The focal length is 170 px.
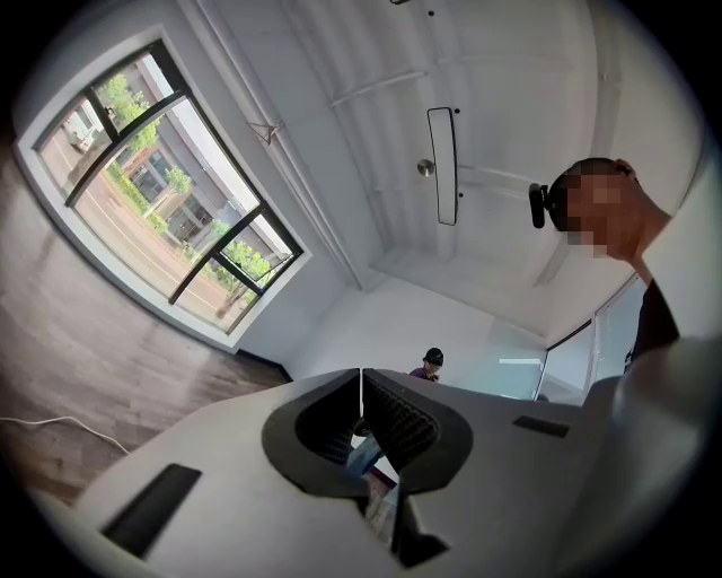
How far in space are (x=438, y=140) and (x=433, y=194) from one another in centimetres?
100.7

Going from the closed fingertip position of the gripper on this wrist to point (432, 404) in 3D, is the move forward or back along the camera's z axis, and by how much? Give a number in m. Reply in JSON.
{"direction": "back", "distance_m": 0.050}

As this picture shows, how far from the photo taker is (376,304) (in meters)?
2.77

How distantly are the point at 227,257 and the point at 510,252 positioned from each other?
3813mm

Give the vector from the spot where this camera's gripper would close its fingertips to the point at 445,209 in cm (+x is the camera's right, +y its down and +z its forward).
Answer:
(89.2, -88.4, 150.8)

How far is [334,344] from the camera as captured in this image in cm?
256.7

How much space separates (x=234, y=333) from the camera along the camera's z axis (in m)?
1.98

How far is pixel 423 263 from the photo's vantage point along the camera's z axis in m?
2.98

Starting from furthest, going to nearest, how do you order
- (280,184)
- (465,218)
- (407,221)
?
(407,221) > (465,218) > (280,184)

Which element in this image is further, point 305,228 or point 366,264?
point 366,264

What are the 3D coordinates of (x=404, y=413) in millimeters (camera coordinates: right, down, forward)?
(21, 60, 68)

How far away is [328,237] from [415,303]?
1610mm

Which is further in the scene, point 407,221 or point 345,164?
point 407,221

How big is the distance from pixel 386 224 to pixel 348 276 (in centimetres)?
124.4

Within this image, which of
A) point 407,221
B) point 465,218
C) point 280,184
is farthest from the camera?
point 407,221

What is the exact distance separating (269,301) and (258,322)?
0.31 meters

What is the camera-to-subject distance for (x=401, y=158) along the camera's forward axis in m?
1.90

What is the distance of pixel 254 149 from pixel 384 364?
2952 millimetres

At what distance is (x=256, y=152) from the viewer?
1.30 meters

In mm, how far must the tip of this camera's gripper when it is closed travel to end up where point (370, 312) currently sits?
2637

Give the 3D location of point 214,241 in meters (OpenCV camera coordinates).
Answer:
(-1.695, -0.538, 1.595)

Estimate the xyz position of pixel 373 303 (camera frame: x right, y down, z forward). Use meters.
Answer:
(0.220, 0.264, 2.791)

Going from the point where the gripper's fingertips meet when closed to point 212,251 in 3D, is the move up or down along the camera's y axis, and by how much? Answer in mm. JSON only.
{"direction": "up", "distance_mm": 460}

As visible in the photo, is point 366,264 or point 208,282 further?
point 366,264

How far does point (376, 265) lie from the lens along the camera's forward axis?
3296 millimetres

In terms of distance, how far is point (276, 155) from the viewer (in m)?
1.28

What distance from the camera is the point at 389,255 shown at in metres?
3.35
